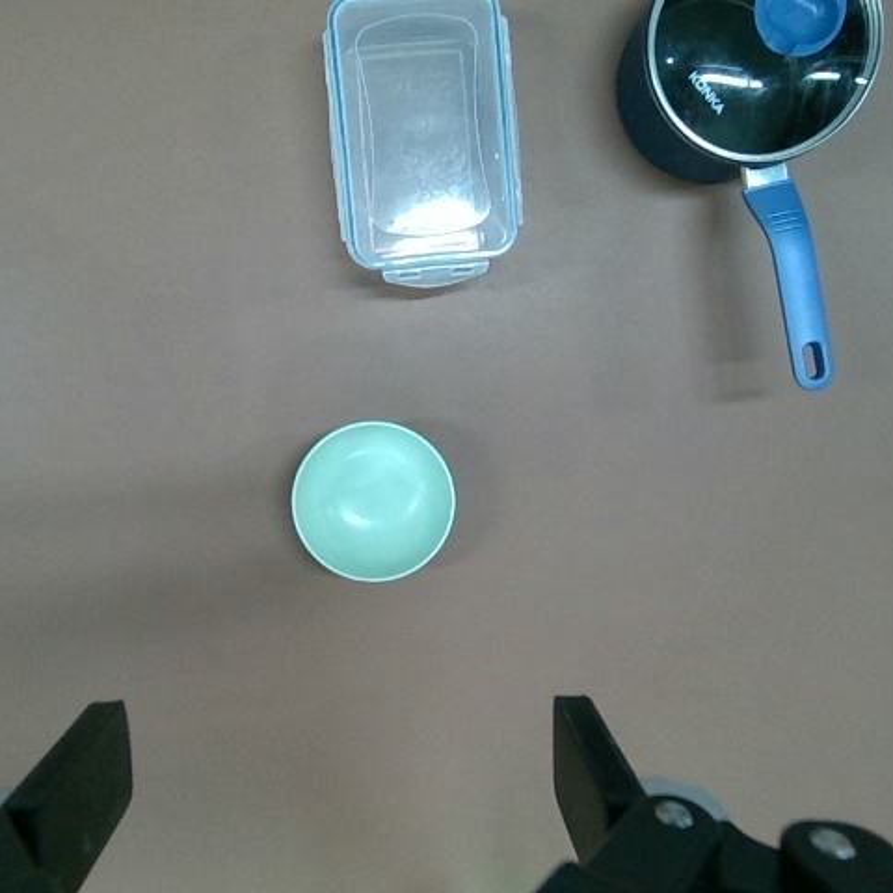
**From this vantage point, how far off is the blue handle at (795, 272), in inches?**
20.9 inches

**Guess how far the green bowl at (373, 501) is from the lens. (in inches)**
24.9 inches

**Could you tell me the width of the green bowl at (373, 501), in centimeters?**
14.1 centimeters

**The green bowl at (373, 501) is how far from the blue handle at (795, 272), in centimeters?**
37.6 centimeters

